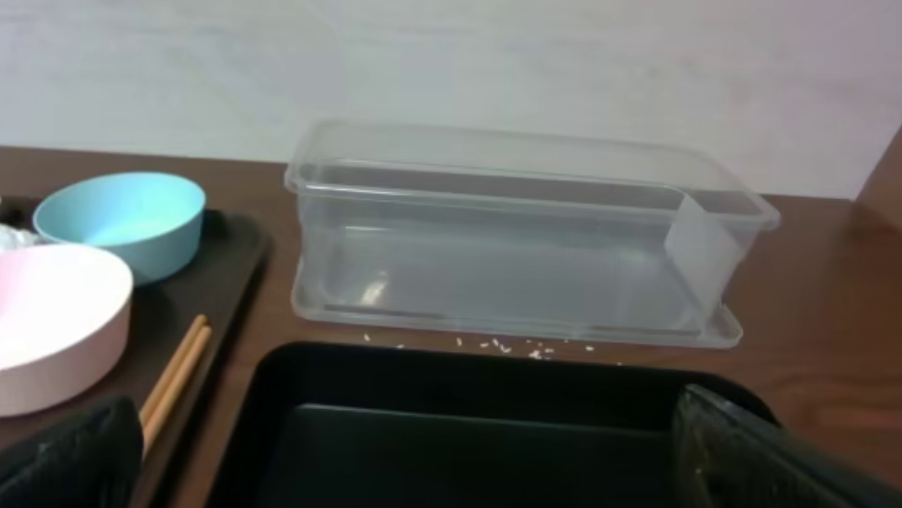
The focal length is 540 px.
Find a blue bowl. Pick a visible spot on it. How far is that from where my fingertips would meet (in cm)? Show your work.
Where the fingertips would meet: pixel (392, 438), depth ≈ 9.5 cm
Blue bowl: pixel (119, 222), depth ≈ 44.8 cm
Ahead = object depth - fingertip depth = 44.8 - 9.5 = 35.3 cm
Right of the fingertips ≈ -22.9 cm
Down from the fingertips ≈ -5.0 cm
Distance = sqrt(ahead^2 + right^2 + down^2) = sqrt(35.3^2 + (-22.9)^2 + (-5.0)^2) = 42.4 cm
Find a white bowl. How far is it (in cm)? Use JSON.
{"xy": [12, 326], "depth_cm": 33.8}
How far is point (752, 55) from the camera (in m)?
0.548
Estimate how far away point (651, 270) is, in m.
0.458
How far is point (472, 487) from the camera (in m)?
0.273
